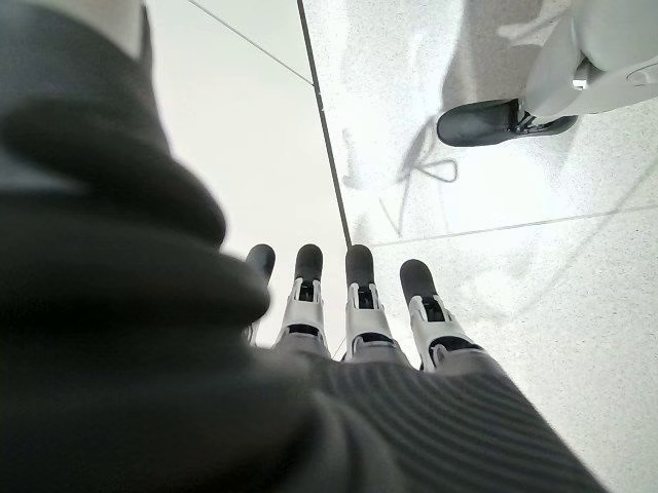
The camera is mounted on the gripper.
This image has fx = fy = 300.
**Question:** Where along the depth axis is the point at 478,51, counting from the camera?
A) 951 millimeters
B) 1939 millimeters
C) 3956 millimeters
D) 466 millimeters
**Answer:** D) 466 millimeters

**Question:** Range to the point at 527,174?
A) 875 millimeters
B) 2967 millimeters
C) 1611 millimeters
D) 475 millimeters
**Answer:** D) 475 millimeters

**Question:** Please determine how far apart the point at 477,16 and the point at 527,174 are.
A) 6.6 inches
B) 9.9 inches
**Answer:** B) 9.9 inches

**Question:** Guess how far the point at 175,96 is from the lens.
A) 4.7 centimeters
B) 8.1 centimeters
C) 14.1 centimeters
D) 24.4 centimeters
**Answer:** D) 24.4 centimeters

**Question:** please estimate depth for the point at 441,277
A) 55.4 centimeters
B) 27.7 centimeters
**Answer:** A) 55.4 centimeters

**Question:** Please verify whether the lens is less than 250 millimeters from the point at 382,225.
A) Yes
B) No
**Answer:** B) No

